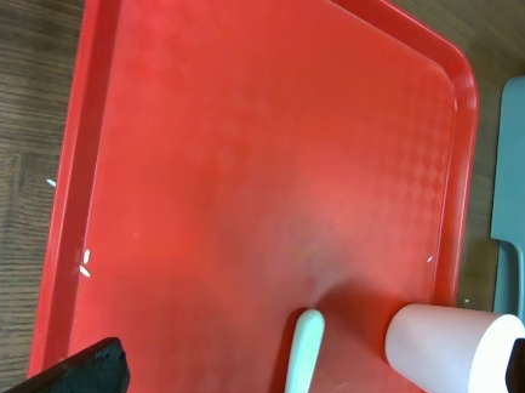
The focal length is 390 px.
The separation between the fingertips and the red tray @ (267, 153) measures 17.0cm.
